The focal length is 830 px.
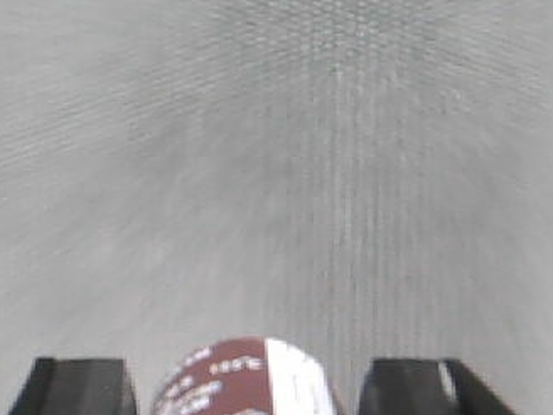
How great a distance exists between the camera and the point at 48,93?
181mm

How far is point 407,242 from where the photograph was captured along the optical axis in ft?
0.62

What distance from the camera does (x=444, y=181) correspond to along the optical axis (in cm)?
18.8

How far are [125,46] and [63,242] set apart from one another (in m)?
0.05

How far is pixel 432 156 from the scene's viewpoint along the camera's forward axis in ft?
0.61

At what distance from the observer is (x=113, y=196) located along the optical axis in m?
0.18

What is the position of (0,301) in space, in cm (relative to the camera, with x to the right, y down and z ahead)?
(-6.2, 2.1, 18.5)

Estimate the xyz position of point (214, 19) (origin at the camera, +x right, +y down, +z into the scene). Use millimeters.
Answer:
(-13, -41, 182)

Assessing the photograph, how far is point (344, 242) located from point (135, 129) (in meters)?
0.05

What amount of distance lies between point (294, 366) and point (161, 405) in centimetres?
1.8

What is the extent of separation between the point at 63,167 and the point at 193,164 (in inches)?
1.13

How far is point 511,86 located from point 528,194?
0.080 ft

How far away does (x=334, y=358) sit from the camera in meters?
0.19

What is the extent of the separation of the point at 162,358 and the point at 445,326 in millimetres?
64

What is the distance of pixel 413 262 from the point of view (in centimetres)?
18.9

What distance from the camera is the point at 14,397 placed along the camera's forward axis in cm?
18.6

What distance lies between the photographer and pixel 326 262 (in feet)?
0.62

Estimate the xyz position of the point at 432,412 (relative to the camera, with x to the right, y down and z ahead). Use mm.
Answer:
(19, 25, 102)
